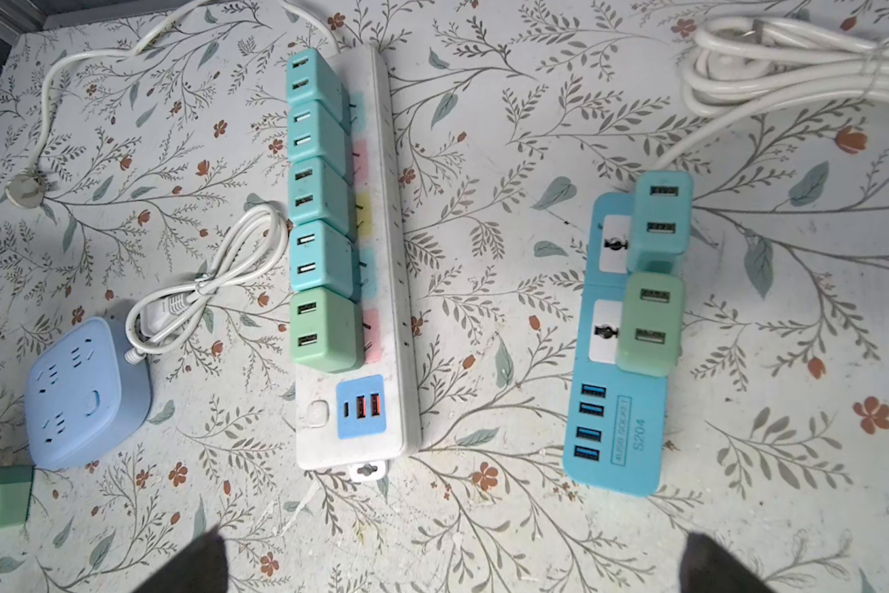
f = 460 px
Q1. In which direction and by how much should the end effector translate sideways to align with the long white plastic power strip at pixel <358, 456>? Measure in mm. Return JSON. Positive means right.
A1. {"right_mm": -57}

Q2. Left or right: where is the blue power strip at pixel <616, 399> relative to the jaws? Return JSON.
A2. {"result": "right"}

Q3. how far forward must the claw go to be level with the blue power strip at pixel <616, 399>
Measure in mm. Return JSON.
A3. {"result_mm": 136}

